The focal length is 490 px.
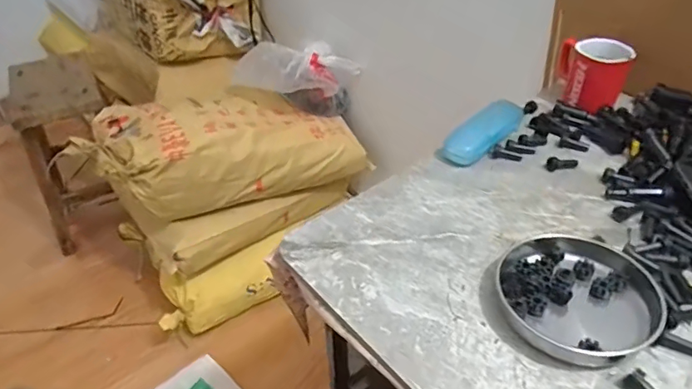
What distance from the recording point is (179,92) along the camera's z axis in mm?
1535

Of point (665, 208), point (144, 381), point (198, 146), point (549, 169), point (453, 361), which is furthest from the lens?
point (144, 381)

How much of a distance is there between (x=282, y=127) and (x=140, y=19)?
0.645m

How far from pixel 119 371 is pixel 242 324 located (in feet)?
1.136

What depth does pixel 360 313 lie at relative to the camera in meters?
0.467

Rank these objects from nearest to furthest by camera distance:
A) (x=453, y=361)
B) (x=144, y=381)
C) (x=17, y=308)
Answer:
(x=453, y=361)
(x=144, y=381)
(x=17, y=308)

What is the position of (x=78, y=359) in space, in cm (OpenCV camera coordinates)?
(-74.3, 45.9, 134.9)

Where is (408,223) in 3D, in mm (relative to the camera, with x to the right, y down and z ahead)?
(73, 33, 565)

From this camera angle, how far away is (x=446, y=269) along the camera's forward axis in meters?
0.506

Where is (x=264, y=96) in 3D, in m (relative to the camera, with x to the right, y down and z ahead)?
(-0.222, -0.270, 1.331)

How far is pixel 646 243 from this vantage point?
51.8cm

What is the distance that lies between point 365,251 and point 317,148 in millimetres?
790

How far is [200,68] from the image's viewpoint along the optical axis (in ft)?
5.010

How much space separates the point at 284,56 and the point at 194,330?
777mm

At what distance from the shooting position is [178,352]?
137.0 cm

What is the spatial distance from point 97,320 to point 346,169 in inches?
34.04

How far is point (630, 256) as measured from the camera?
49.5cm

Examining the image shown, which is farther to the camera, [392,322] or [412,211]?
[412,211]

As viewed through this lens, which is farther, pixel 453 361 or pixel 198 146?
pixel 198 146

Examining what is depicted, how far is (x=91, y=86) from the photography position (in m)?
1.515

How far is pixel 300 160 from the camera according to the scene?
1279 mm

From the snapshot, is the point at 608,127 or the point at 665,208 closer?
the point at 665,208

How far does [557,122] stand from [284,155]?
714 mm
